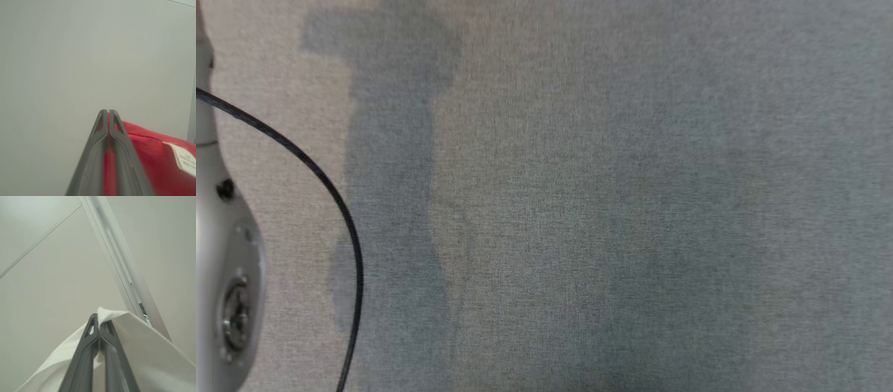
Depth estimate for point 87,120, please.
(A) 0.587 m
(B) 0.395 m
(B)
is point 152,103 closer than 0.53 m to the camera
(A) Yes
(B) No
(A)
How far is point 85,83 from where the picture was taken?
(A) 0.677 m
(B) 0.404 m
(B)
